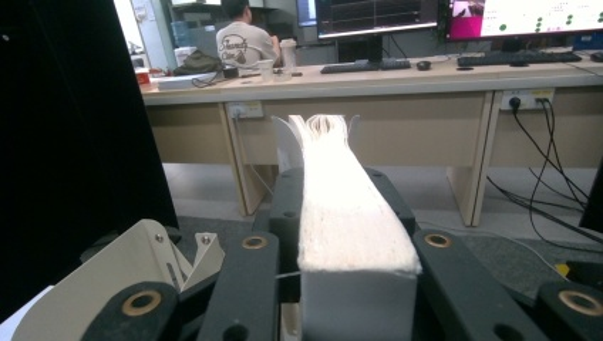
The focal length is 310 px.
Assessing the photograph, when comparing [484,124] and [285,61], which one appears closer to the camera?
[484,124]

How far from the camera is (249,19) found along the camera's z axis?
7.082 feet

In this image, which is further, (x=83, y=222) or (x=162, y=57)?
(x=162, y=57)

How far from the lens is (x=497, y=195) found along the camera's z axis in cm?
170.6

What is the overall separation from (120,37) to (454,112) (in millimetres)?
1327

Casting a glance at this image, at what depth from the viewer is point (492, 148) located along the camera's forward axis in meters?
1.30

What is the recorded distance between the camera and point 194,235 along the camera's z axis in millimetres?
1651

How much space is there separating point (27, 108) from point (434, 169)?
2132 mm

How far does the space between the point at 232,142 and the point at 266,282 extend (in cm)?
157.7

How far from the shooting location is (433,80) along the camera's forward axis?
124.0cm

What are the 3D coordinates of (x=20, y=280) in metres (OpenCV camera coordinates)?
(-1.085, 0.420, 1.189)

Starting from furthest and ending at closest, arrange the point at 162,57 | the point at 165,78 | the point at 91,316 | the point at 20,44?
the point at 162,57 → the point at 165,78 → the point at 20,44 → the point at 91,316

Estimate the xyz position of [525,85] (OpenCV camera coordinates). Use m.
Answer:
(0.847, -0.326, 1.155)

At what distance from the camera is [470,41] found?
1467 mm

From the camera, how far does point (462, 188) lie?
5.157 feet

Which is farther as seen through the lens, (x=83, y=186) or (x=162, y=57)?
(x=162, y=57)

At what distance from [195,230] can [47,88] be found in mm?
911

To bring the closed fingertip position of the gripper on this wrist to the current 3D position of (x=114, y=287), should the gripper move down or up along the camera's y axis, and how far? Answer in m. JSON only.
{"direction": "down", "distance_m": 0.096}

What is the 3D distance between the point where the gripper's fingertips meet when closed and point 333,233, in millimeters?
40

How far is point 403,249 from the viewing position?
0.07 m

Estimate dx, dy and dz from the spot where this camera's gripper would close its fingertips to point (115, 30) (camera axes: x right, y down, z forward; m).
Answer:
(-0.672, -0.518, 0.986)

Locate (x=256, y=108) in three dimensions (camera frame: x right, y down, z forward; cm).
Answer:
(-21.1, -30.4, 147.6)

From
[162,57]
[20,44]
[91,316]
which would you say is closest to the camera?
[91,316]

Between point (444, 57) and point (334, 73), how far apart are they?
571mm

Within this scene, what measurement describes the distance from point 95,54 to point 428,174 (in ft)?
6.17

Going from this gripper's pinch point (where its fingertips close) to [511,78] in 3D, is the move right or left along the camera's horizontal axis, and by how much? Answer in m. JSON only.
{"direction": "right", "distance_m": 0.787}

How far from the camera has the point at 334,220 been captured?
7.7 cm
